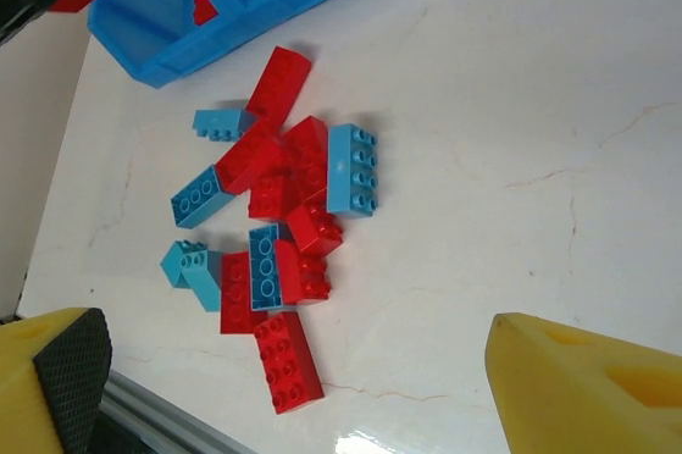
Question: Is it wrong to say the light blue brick at pixel (200, 265) isn't to the right of the light blue lego at pixel (353, 182)?
(A) no
(B) yes
Answer: A

Question: Would sliding the light blue lego at pixel (353, 182) rightward in the image start closing the horizontal gap to the light blue brick at pixel (200, 265)?
(A) yes
(B) no
Answer: B

